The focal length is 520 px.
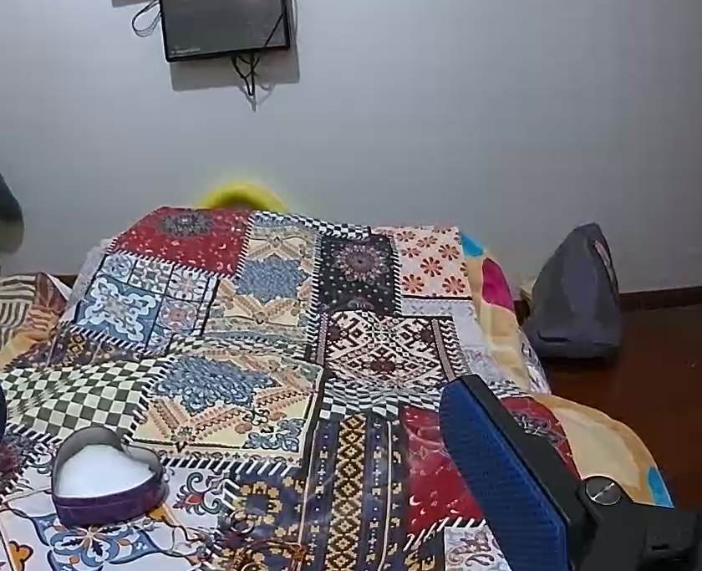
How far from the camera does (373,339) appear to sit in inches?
30.68

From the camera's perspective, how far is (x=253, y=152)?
5.164 feet

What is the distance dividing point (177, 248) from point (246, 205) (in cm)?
78.7

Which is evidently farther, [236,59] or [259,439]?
[236,59]

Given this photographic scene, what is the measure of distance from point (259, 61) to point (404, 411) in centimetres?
127.7

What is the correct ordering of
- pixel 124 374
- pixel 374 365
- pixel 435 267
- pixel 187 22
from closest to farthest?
pixel 124 374
pixel 374 365
pixel 435 267
pixel 187 22

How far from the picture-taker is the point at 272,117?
1.530m

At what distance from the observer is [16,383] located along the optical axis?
52.9 cm

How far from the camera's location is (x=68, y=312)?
2.421 ft

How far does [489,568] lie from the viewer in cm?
29.0

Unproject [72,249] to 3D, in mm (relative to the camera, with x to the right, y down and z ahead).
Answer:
(-1017, -122, 1699)

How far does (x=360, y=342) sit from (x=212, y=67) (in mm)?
1105

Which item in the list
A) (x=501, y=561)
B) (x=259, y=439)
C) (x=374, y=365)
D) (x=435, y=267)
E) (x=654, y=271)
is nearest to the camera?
(x=501, y=561)

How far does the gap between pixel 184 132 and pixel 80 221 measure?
1.717 ft

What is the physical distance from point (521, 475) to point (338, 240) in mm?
889

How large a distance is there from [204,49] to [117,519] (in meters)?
1.364

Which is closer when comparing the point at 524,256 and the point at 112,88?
the point at 112,88

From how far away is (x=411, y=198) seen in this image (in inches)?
64.87

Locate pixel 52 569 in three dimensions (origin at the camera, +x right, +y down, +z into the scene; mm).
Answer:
(-204, 222, 296)

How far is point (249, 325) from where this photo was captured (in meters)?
0.786

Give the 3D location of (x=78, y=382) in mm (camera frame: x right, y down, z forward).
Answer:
(-288, 112, 496)

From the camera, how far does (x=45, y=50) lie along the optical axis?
1393mm

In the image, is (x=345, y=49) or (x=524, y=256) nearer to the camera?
(x=345, y=49)
